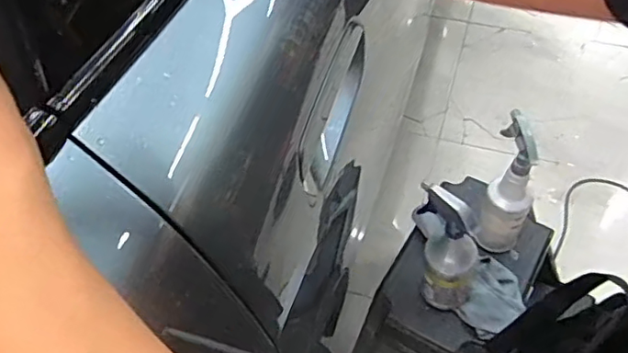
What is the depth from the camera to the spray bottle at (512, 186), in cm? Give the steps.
Edges: (525, 117), (491, 251)
True size across the view ≈ 25.2 cm
Size in the image = √((525 − 491)² + (251 − 117)²) = 138 px
Focal length ≈ 570 px
Distance = focal length × true size ÷ size in the image = 570 × 25.2 ÷ 138 = 104.1 cm
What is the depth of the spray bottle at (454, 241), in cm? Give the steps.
Edges: (447, 191), (446, 310)
True size across the view ≈ 20.4 cm
Size in the image = √((447 − 446)² + (310 − 191)²) = 119 px
Distance = focal length × true size ÷ size in the image = 570 × 20.4 ÷ 119 = 97.7 cm
